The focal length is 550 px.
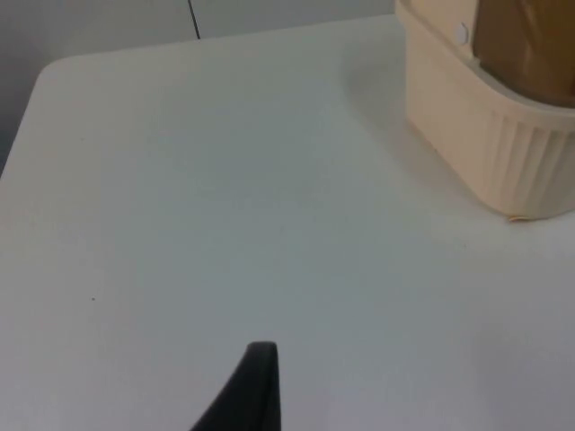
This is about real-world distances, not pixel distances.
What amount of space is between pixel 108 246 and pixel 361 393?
266 millimetres

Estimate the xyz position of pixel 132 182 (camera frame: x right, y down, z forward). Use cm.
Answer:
(-16.2, -4.4, 56.4)

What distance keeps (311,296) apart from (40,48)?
53.9 centimetres

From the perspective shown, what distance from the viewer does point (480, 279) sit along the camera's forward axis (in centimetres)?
44.3

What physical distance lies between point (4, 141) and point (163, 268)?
1.636 feet

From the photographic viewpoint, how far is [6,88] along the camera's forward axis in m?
0.771

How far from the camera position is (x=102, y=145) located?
610 mm

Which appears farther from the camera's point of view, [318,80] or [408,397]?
[318,80]

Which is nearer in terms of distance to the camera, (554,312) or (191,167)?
(554,312)

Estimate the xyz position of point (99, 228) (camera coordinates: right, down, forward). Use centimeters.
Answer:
(-18.1, 0.3, 52.2)

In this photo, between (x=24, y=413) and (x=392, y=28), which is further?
(x=392, y=28)

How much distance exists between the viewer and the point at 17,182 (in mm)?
580

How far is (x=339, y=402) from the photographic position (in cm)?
38.3

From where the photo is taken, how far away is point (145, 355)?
16.68 inches

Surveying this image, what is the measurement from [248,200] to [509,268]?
0.788 ft

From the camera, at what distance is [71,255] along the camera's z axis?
1.646 feet

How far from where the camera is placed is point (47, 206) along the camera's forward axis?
1.806 feet

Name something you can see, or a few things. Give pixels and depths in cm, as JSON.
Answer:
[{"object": "box", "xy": [503, 153], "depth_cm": 43.2}]
